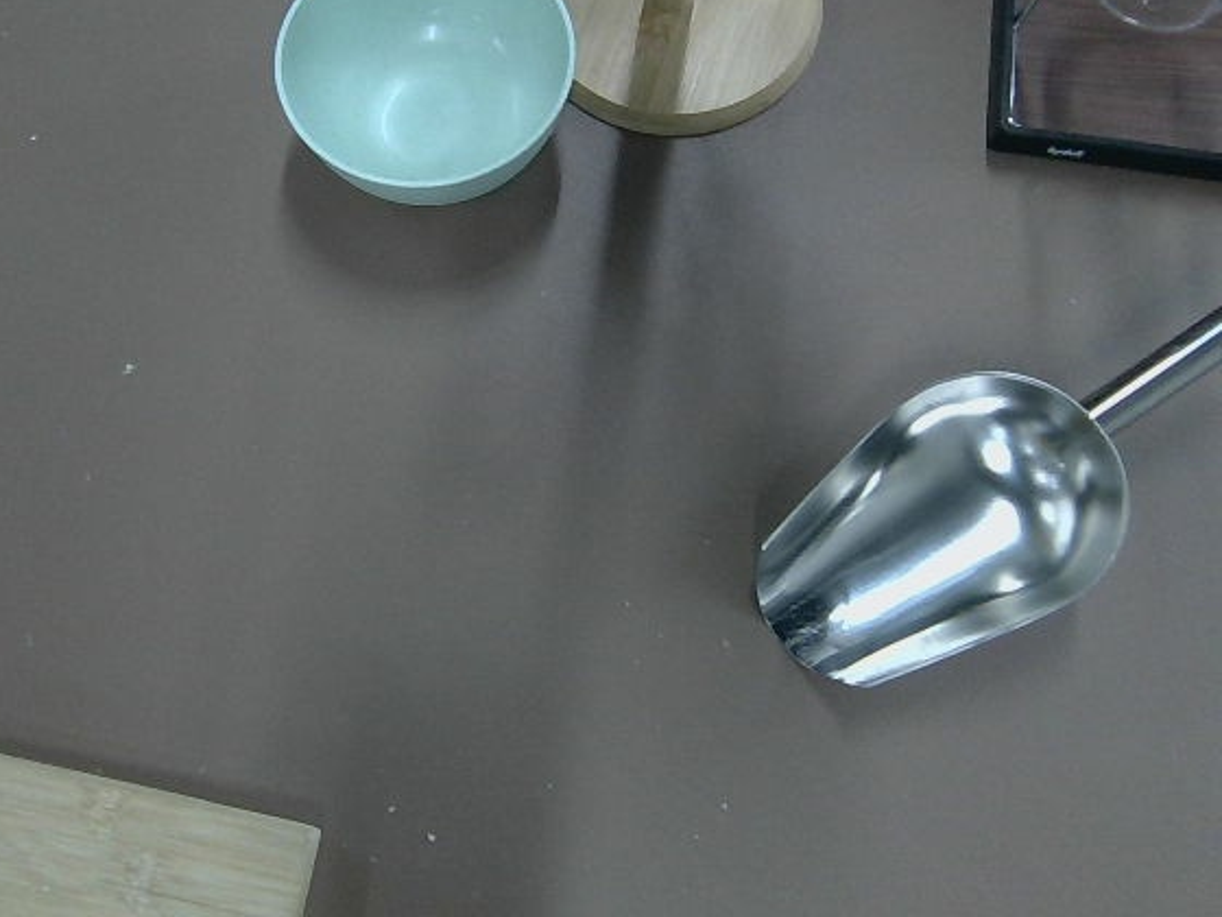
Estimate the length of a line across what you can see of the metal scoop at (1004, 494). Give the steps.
Real size ≈ 9.6 cm
Edge pixels: (956, 378), (1053, 610)
Size in pixels = √((1053 − 956)² + (610 − 378)²) = 251 px
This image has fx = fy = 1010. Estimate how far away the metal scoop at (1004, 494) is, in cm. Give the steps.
Depth = focal length × real size ÷ size in pixels = 1010 × 9.6 ÷ 251 = 38.6 cm
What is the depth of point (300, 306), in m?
0.474
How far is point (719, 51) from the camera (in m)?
0.494
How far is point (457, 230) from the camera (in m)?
0.483
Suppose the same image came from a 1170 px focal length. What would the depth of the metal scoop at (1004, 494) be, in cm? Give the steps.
Depth = focal length × real size ÷ size in pixels = 1170 × 9.6 ÷ 251 = 44.7 cm
